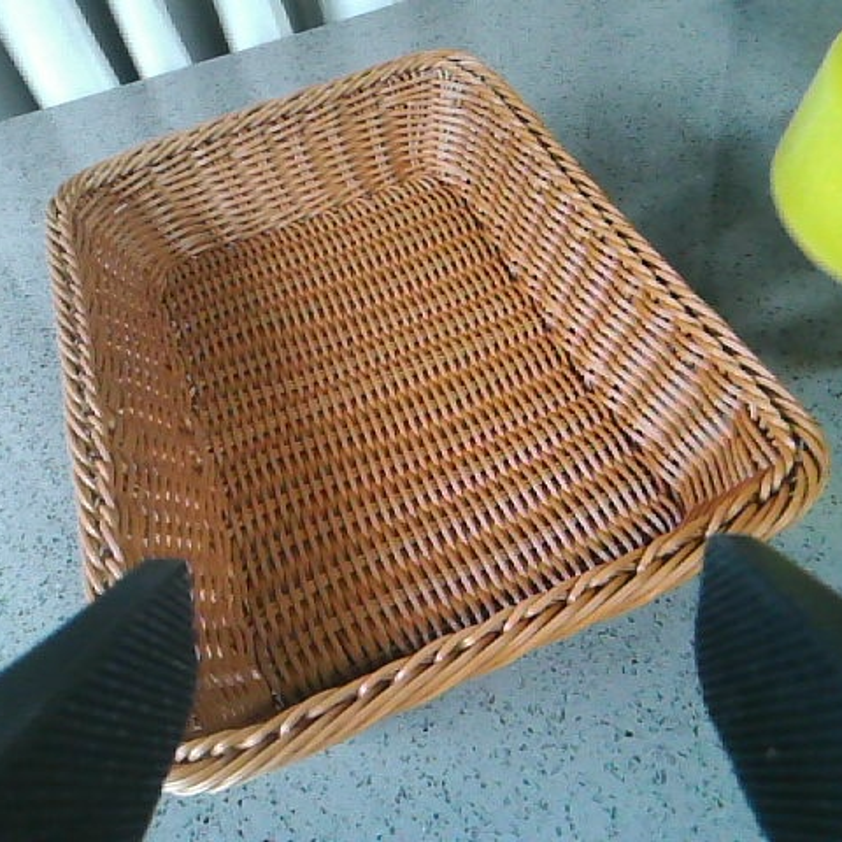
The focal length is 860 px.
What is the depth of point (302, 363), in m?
0.410
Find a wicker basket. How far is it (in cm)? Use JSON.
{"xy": [434, 69], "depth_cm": 47.1}
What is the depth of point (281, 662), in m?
0.311
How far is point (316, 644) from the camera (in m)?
0.314
